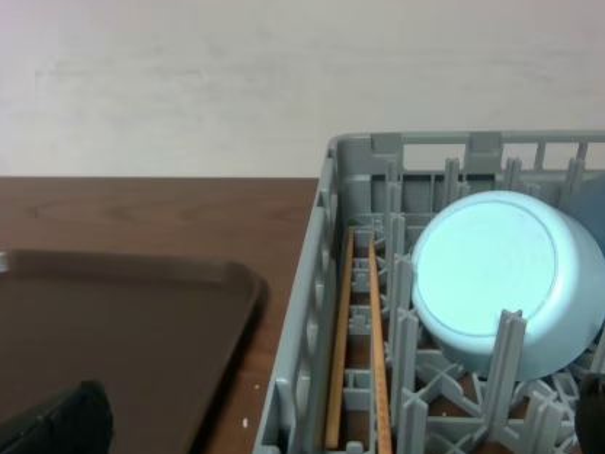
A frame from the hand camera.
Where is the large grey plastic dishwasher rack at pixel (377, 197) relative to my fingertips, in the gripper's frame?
42 mm right / 85 mm down / 389 mm forward

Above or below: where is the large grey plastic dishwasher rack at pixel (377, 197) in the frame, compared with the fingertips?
above

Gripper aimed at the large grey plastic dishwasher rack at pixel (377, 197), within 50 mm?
no

